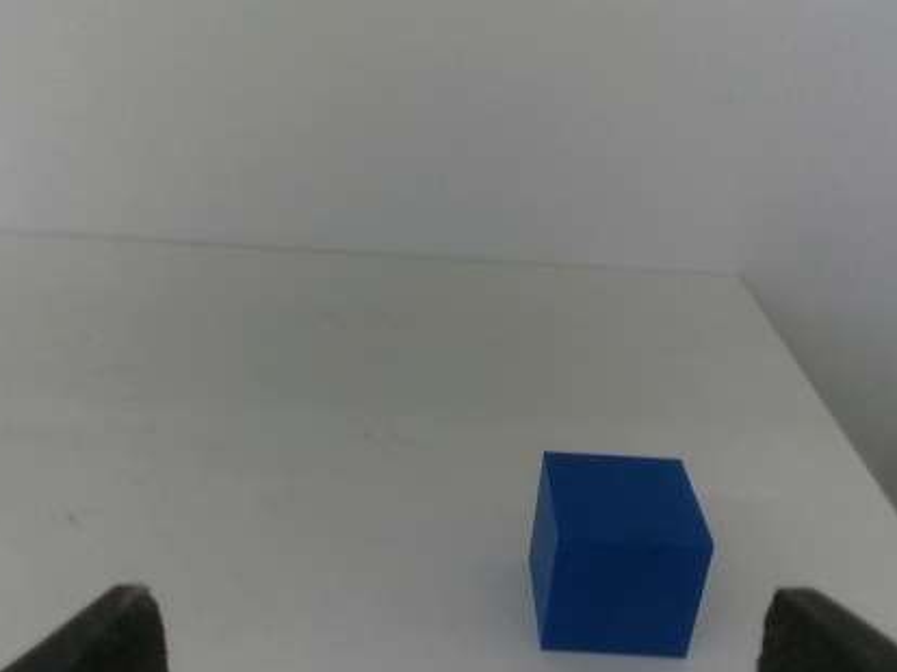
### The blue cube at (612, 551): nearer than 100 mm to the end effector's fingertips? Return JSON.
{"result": false}

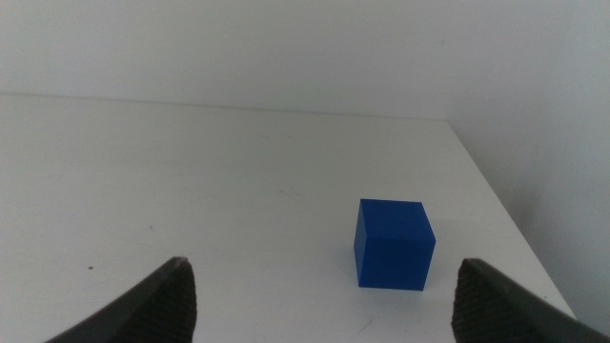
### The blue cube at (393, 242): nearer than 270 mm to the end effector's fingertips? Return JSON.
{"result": true}

